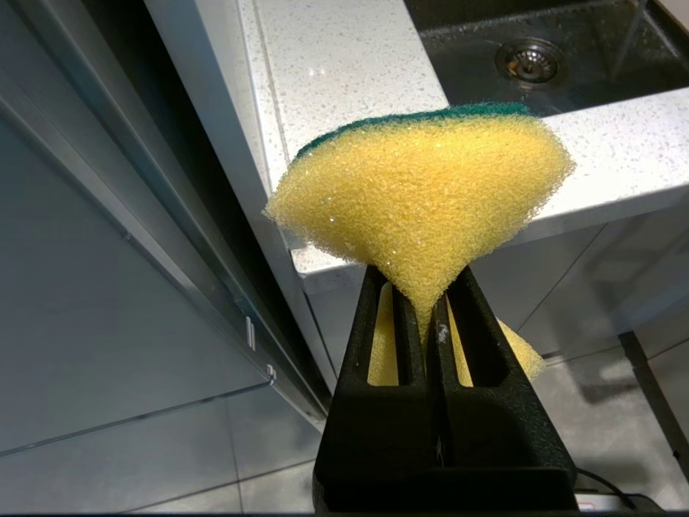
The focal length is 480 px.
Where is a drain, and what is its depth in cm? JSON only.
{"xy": [530, 59], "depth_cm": 74.6}
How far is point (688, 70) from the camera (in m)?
0.727
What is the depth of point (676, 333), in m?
0.940
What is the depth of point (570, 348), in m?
1.062
